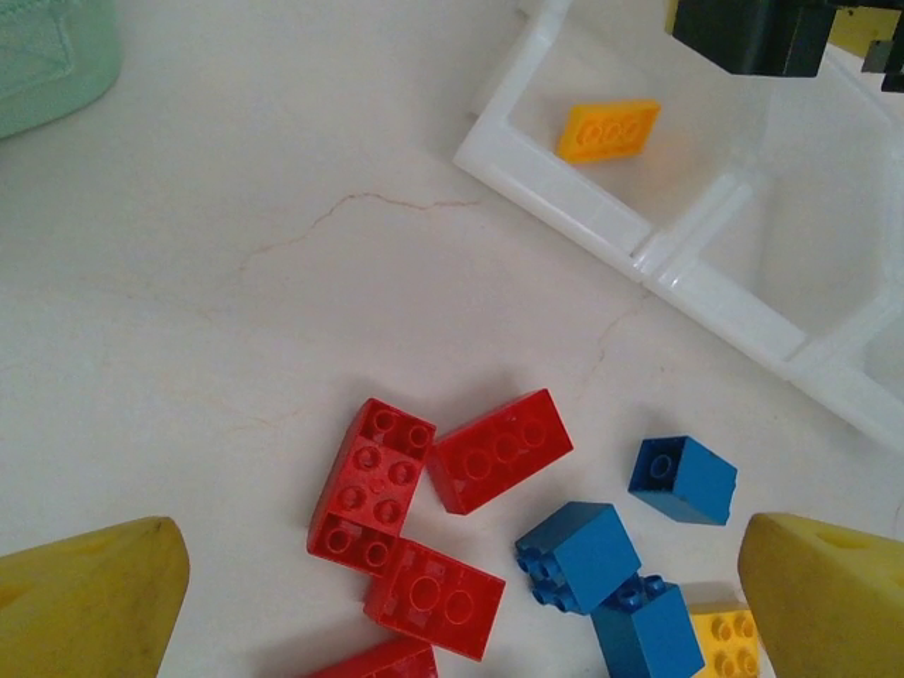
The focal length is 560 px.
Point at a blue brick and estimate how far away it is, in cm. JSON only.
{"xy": [579, 554], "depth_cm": 23.7}
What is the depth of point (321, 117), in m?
0.267
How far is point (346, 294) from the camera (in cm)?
25.2
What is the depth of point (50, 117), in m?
0.208
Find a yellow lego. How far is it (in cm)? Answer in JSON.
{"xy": [601, 130], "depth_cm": 31.5}
